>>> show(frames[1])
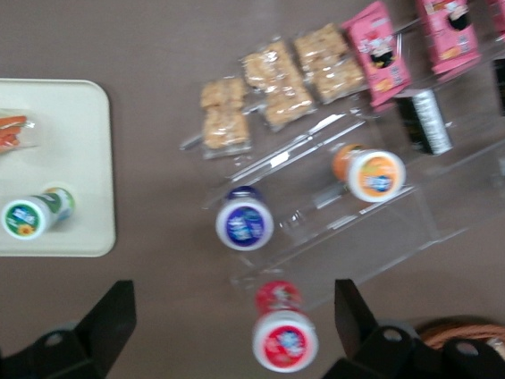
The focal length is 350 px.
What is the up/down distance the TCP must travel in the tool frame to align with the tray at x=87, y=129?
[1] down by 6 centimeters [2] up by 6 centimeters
2
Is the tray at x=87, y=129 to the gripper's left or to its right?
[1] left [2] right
1
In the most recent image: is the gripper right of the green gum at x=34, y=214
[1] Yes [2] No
1
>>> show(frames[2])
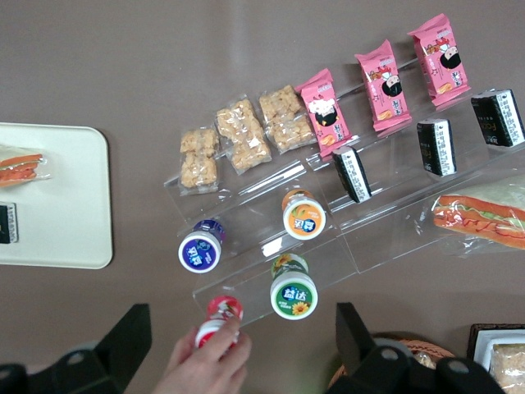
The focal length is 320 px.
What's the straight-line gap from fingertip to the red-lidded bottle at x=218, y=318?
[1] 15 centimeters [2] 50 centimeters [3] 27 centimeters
3
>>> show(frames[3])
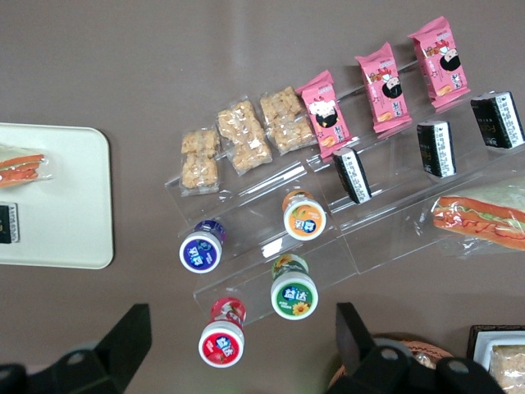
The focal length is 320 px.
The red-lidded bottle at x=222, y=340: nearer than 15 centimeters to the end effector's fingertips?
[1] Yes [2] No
2
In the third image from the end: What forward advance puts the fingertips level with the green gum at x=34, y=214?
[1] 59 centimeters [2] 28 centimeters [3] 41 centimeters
2
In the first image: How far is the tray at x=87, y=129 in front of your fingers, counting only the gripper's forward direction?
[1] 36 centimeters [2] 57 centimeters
1
